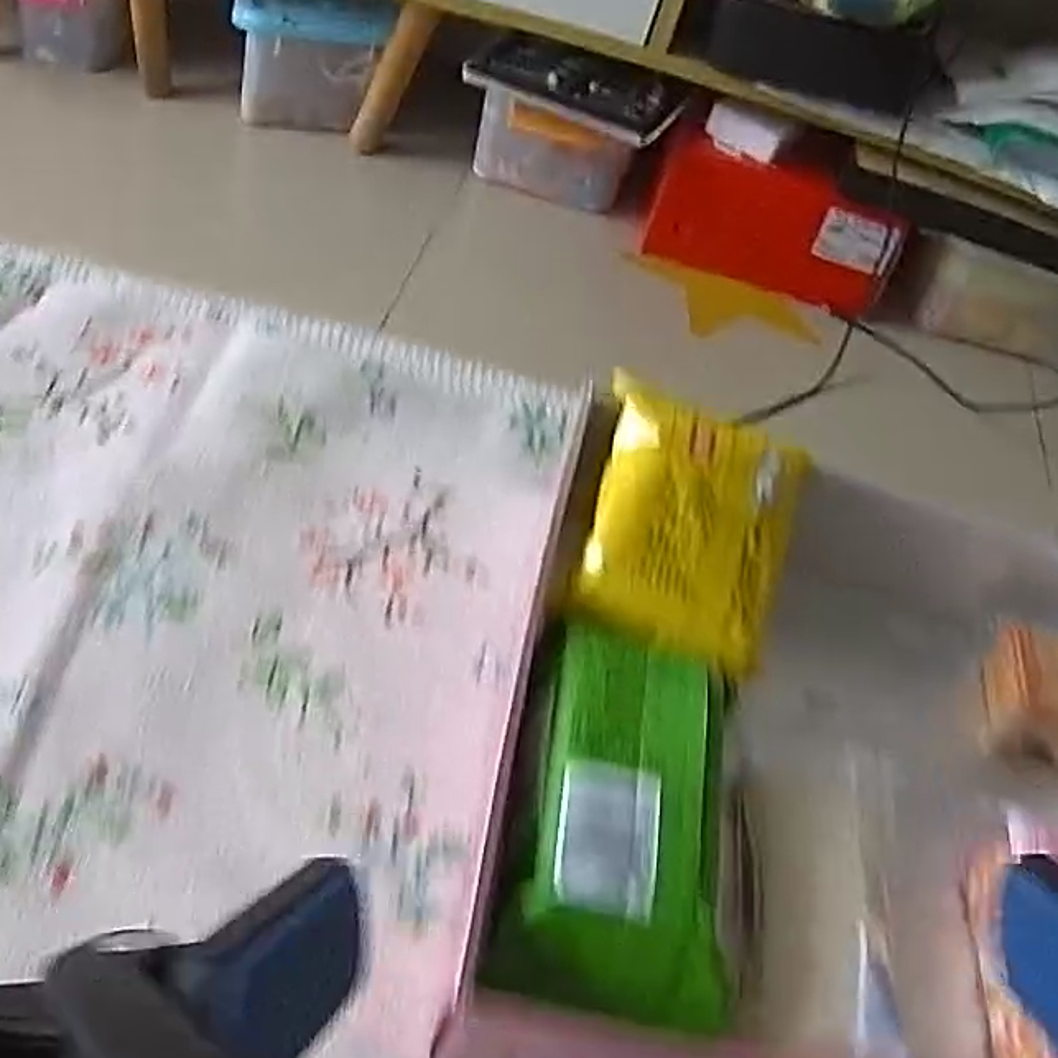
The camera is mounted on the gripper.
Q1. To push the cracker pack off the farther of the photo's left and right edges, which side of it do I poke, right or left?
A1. Right

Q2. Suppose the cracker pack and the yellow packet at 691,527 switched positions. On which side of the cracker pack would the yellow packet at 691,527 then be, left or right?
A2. Right

